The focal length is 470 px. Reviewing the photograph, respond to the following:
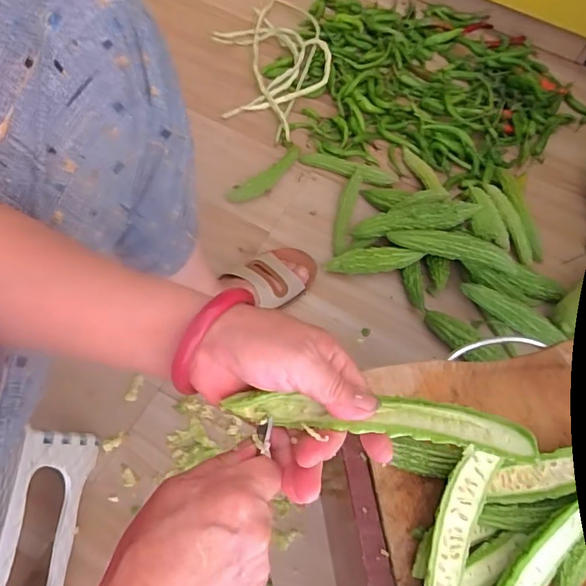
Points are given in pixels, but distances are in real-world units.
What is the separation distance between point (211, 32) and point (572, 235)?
796 mm

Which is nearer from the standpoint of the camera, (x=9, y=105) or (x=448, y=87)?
(x=9, y=105)

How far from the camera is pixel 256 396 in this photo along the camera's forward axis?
275mm

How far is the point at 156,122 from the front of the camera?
38.0cm

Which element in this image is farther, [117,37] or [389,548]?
[389,548]

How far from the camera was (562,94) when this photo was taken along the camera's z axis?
0.92 meters

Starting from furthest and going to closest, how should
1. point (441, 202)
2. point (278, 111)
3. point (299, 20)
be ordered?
point (299, 20), point (278, 111), point (441, 202)

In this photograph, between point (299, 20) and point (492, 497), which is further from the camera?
point (299, 20)

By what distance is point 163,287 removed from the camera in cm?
28.9

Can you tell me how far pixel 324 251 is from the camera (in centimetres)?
77.0

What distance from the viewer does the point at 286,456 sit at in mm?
289

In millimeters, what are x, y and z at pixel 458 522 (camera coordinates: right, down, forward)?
(127, 175, 361)

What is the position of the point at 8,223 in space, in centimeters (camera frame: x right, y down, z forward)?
(-18.0, -4.4, 29.7)

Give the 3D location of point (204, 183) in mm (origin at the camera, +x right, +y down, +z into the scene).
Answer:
(-154, -191, 826)

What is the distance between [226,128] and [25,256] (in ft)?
2.16

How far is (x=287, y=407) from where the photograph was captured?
29.1cm

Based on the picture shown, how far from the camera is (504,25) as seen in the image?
3.262ft

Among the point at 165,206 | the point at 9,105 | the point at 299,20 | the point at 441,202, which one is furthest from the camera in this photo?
the point at 299,20

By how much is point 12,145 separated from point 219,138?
570 millimetres

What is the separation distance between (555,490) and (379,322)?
0.37 m

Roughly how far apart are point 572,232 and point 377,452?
0.72m

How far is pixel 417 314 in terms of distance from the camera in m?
0.72

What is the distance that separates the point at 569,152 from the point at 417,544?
80.1cm
